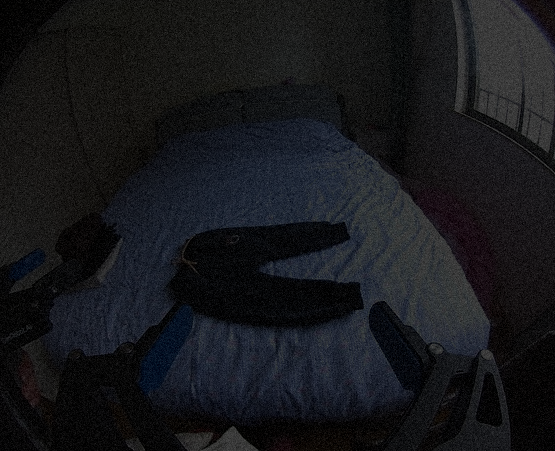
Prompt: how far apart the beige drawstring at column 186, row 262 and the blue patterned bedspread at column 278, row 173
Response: 652 mm

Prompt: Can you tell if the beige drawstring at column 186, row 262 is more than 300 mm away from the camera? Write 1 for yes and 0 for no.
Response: 1

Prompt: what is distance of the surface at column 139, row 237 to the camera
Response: 747 mm

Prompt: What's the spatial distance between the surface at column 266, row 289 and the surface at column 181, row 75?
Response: 2350 mm

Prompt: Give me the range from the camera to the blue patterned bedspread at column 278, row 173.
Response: 1027 mm

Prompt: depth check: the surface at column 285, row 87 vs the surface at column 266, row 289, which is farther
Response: the surface at column 285, row 87

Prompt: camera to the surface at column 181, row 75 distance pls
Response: 1575 mm

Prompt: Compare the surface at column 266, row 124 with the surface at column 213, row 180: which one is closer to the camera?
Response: the surface at column 213, row 180

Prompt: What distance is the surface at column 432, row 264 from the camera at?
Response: 540 mm

